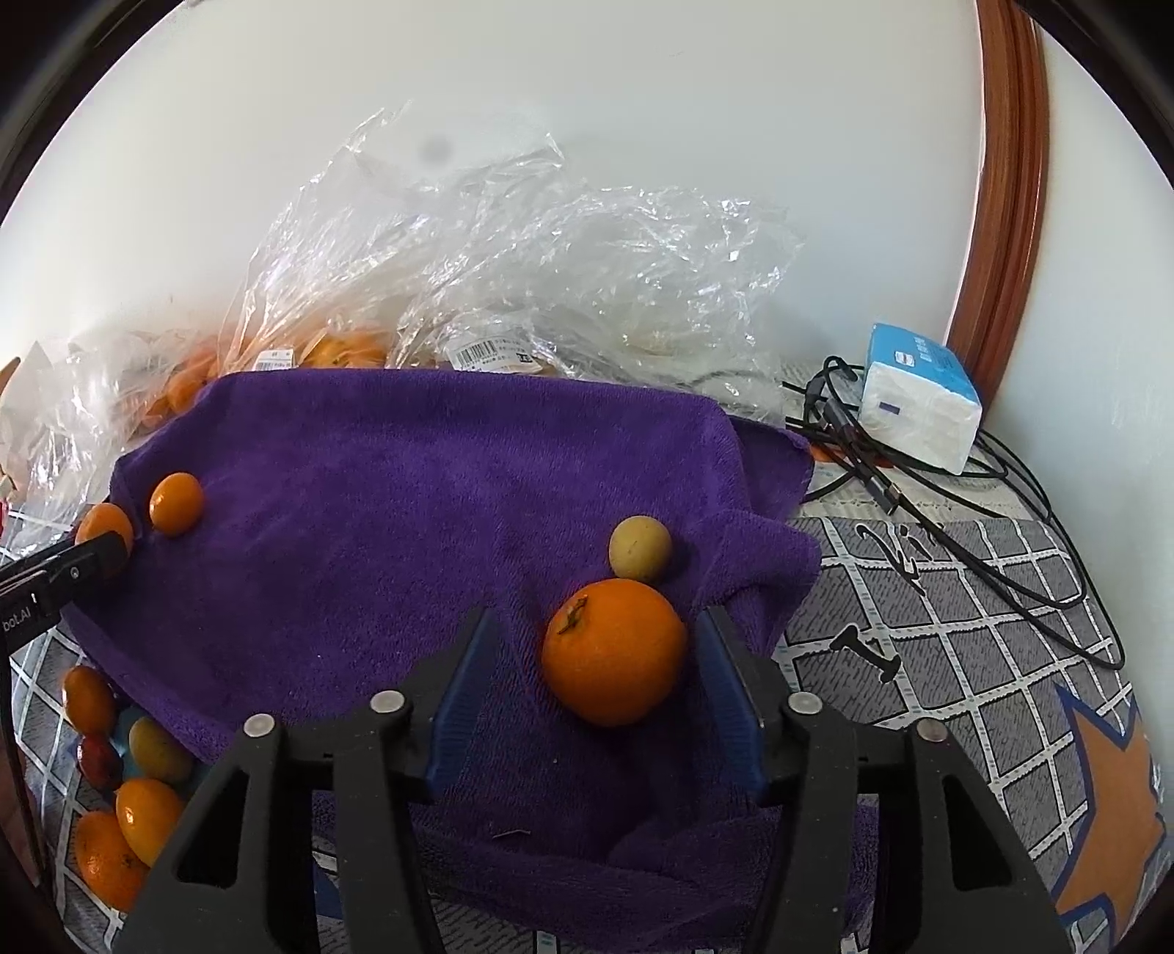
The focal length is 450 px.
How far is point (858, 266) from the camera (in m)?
0.324
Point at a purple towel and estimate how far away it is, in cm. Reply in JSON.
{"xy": [412, 514], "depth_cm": 19.2}
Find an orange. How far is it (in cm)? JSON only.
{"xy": [614, 649], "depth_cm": 10.8}
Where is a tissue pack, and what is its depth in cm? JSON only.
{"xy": [920, 408], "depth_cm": 23.7}
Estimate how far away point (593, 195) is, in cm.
24.9
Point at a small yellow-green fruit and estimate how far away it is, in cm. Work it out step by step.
Pixel: (640, 547)
Edge pixels: (610, 541), (670, 556)
Span in pixels = sqrt((670 - 610)**2 + (556 - 541)**2) = 62 px
Actual span ~ 2.2 cm
Distance from the camera = focal length * actual span / span in pixels = 450 * 2.2 / 62 = 16.0 cm
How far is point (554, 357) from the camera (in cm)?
25.0
